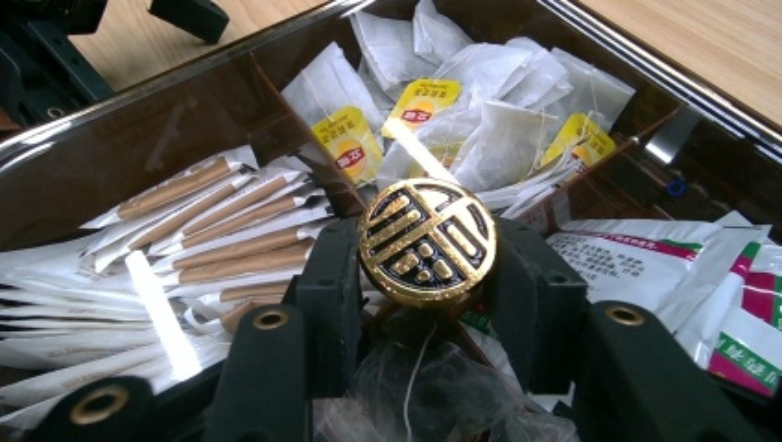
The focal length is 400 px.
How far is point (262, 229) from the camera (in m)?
0.143
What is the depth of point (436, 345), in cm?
11.1
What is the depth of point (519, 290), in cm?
7.8
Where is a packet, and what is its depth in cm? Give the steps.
Pixel: (207, 170)
Endpoints: (89, 221), (253, 154)
Size in pixels = √((253 - 89)² + (221 - 154)²) = 177 px
Real size ≈ 7.2 cm
Distance from the camera = focal length × real size / size in pixels = 400 × 7.2 / 177 = 16.3 cm
